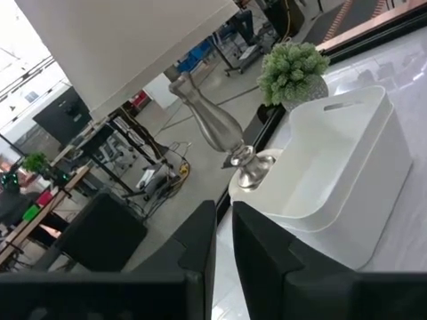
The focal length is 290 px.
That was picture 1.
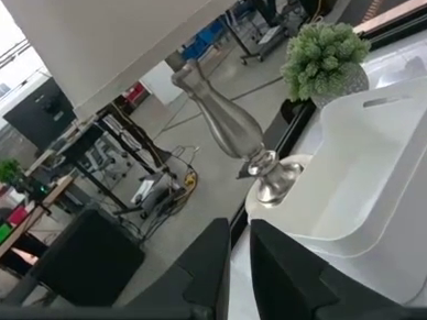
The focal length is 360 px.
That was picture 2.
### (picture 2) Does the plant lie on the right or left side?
right

